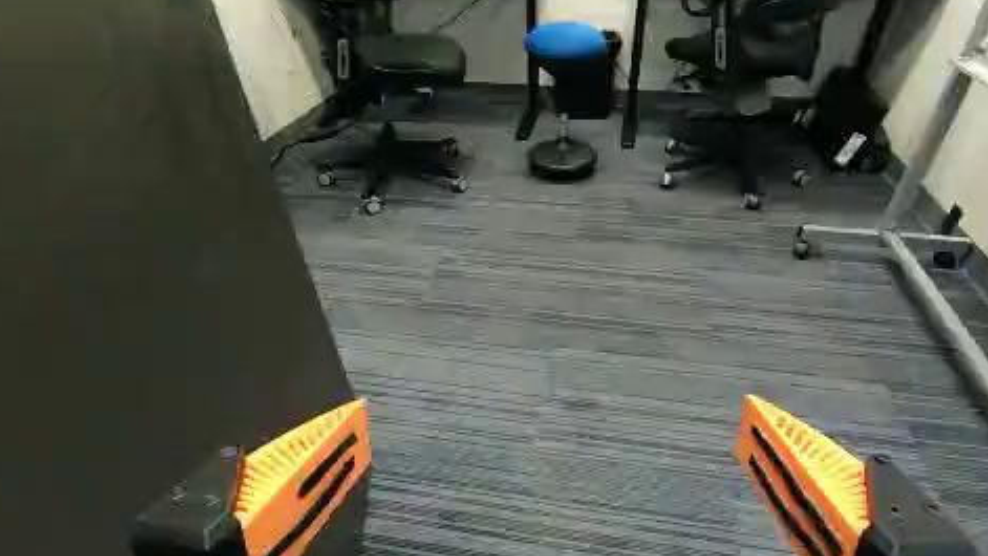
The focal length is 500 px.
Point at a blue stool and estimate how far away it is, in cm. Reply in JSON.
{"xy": [565, 40], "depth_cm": 181.6}
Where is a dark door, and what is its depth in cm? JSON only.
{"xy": [38, 278], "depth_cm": 35.1}
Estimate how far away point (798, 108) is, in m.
2.67
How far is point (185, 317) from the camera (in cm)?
51.3
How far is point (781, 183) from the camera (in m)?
2.18
